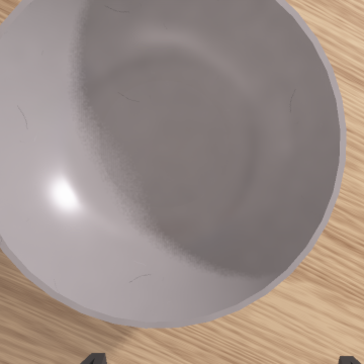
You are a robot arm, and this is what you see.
Straight-line distance, the bowl at x=155, y=152 to the point at x=23, y=98: 7.1 cm.
The estimated distance from the point at x=25, y=278 to the point at x=199, y=17 is 16.9 cm.
Looking through the camera, the bowl at x=155, y=152 is about 25.7 cm away.
From the lens, the point at x=134, y=303 is about 22.4 cm away.
From the viewpoint of this photo, the point at x=53, y=85 is 23.9 cm away.
Going straight from the point at x=53, y=85 to the point at x=4, y=360 covers 15.4 cm.
The estimated distance from the point at x=134, y=303 to the point at x=134, y=67 is 12.3 cm.
The depth at the point at x=134, y=67 is 25.2 cm.
